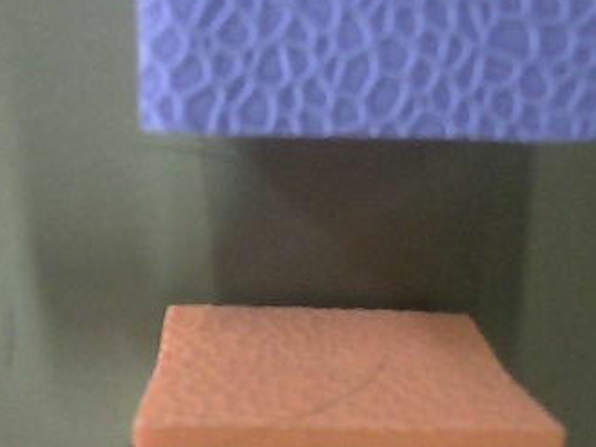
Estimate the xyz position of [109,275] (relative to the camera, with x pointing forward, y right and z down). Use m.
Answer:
(0.170, -0.038, 0.011)

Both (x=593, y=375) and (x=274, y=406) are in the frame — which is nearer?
(x=274, y=406)

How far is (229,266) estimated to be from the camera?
170 mm

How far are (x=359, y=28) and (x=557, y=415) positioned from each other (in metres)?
0.11

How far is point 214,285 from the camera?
0.17m

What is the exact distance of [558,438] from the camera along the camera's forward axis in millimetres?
116

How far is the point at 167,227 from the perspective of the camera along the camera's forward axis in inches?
6.63

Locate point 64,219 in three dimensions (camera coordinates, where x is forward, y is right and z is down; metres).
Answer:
(0.167, -0.047, -0.001)

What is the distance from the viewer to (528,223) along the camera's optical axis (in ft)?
0.56

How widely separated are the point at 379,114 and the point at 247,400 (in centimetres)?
4.7

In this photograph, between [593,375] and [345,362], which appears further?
[593,375]

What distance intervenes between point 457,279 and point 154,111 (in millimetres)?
91

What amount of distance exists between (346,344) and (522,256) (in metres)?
0.05

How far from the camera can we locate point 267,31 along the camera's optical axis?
0.10m

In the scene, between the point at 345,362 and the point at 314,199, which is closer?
the point at 345,362

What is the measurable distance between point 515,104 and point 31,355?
11.5 centimetres

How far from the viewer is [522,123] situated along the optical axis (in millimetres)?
102

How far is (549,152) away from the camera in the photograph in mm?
168

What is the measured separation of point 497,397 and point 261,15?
0.07 m

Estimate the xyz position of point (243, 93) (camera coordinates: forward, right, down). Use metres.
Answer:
(0.100, -0.006, -0.015)

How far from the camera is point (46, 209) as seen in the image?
167mm
